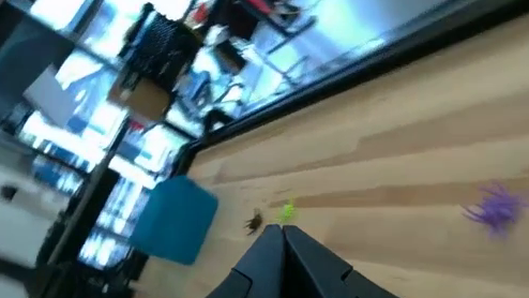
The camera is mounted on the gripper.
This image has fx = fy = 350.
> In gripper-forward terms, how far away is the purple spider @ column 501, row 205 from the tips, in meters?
0.081 meters
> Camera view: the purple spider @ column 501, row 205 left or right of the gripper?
Right
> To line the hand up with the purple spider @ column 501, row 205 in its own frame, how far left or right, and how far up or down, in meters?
Right 0.129 meters / down 0.026 meters
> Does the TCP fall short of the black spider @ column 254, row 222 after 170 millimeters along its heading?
Yep
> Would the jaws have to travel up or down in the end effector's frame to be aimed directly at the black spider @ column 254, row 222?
Down
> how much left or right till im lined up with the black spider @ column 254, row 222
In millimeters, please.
Left 11 millimeters
